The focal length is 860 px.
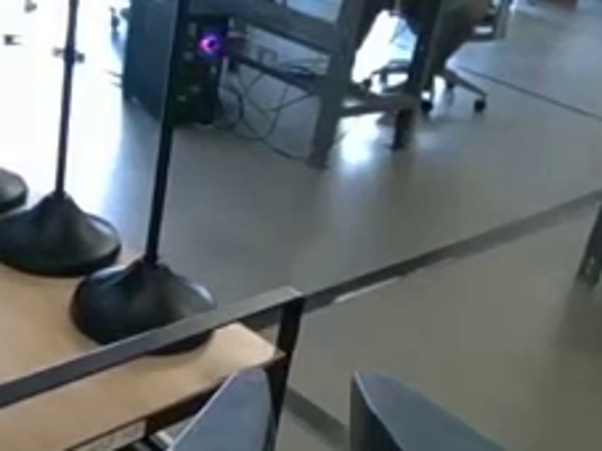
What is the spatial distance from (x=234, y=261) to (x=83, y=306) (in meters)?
2.269

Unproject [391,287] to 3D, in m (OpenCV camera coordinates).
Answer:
(0.273, 0.195, 2.683)

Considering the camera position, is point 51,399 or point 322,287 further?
point 322,287

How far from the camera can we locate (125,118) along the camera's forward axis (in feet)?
11.959

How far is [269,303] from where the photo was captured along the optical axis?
1.270ft

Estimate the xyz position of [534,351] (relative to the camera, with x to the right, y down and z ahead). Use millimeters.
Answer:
(658, 360, 2477)

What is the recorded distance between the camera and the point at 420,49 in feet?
12.125

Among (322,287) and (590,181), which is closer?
(322,287)

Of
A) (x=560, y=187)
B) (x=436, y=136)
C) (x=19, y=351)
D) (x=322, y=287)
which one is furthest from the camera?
(x=436, y=136)

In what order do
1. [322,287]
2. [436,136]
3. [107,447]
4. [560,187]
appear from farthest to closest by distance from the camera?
1. [436,136]
2. [560,187]
3. [322,287]
4. [107,447]

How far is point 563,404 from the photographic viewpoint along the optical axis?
2.246 m

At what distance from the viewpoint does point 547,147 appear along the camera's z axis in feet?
14.145

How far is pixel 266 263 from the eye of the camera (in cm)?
266.8

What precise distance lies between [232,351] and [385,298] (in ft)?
7.362

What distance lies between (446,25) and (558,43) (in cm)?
158.6

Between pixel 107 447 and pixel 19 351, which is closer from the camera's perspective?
pixel 107 447

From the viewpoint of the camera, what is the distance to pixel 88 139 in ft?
11.000

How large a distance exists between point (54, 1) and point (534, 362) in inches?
124.53

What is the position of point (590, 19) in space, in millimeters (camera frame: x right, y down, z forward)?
(1640, -1167, 5089)

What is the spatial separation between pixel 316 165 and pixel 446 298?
3.409 feet

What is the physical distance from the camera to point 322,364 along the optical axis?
2.224m

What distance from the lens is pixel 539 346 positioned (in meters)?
2.515

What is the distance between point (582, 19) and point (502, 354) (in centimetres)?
326.1
